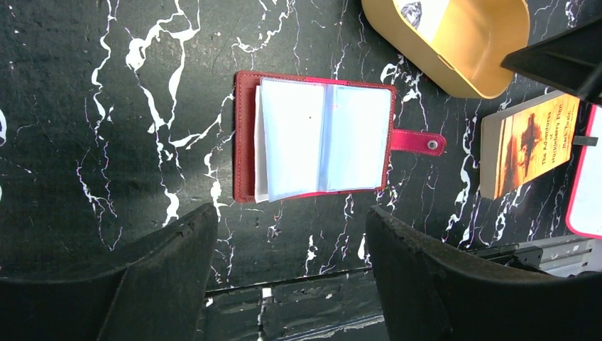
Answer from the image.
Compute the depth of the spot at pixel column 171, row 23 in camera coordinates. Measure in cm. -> Roughly 20.6 cm.
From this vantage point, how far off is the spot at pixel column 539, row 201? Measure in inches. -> Roughly 18.9 in.
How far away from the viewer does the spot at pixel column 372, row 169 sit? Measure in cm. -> Roughly 29.8 cm.
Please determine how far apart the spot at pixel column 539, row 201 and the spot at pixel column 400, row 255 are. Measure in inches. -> Roughly 20.4 in.
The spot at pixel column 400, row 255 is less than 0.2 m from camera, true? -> Yes.
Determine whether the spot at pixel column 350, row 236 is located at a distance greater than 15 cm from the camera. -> Yes.
